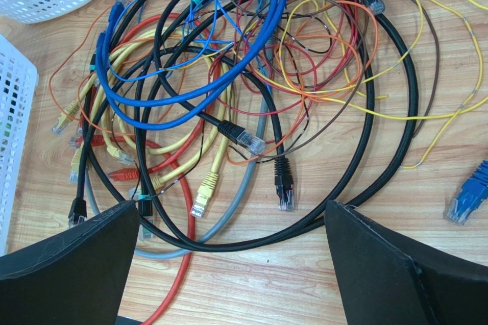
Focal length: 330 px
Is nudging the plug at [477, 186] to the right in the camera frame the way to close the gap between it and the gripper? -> No.
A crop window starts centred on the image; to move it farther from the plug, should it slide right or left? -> Left.
